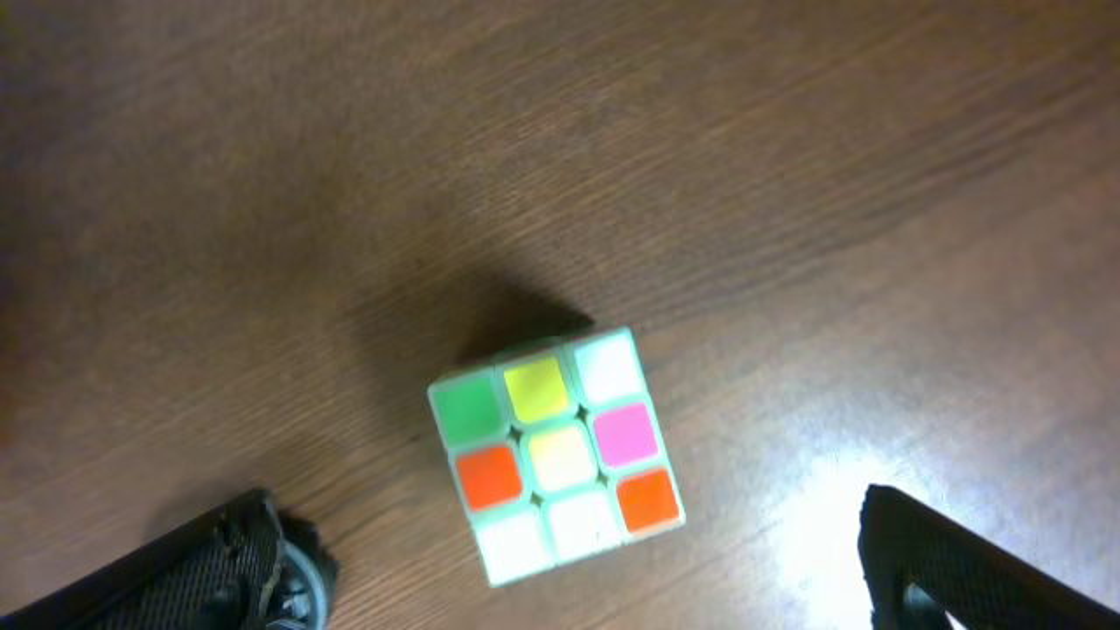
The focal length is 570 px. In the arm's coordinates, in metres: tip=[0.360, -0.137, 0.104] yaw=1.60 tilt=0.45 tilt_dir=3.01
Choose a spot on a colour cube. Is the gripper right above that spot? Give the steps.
Colour cube: at (546, 419)
Spot straight below the gripper: (538, 448)
Error right in the picture ≈ 0.002 m
Error up in the picture ≈ 0.007 m
Picture right, in the arm's axes = (cos(yaw), sin(yaw)) = (cos(1.60), sin(1.60)) = (-0.029, 1.000)
Picture up, in the arm's axes = (-sin(yaw), cos(yaw)) = (-1.000, -0.029)
Move = error right * picture right + error up * picture up = 0.002 * (-0.029, 1.000) + 0.007 * (-1.000, -0.029) = (-0.007, 0.002) m
Target = tip + move = (0.360, -0.137) + (-0.007, 0.002) = (0.353, -0.135) m
Length of the move = sqrt((-0.007)^2 + 0.002^2) = 0.007 m
Lined up (within 0.02 m)? 0.007 < 0.02, so yes
